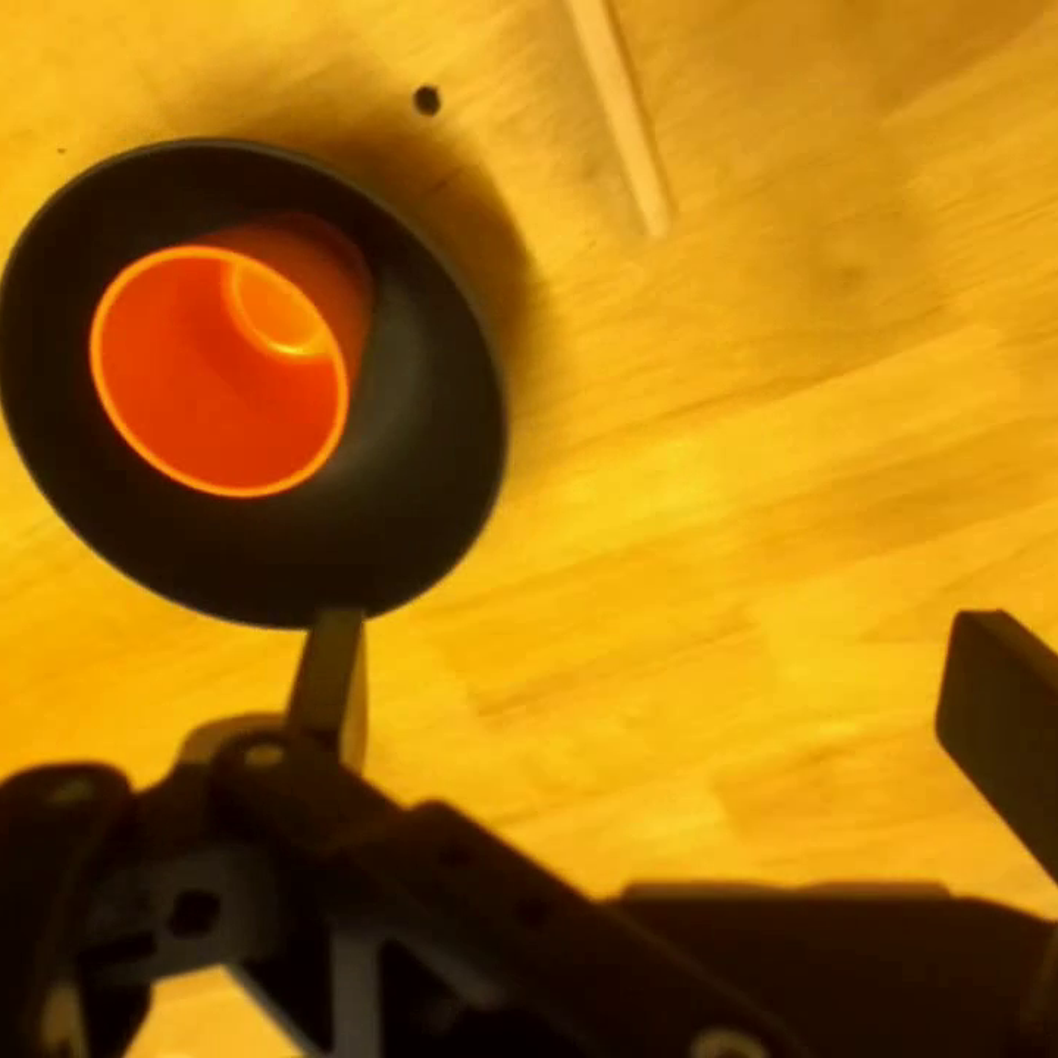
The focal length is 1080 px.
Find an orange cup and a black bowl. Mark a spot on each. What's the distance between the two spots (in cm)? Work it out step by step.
Orange cup: pixel (229, 325), depth ~ 38.5 cm
Black bowl: pixel (347, 541), depth ~ 41.6 cm
Gap in the image plane ~ 8.7 cm
Depth gap = 41.6 - 38.5 = 3.1 cm
Distance = sqrt(gap in the image plane**2 + depth gap**2) = sqrt(8.7**2 + 3.1**2) = 9.2 cm
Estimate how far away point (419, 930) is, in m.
0.085
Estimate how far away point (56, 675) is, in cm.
52.0
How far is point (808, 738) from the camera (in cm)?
46.4
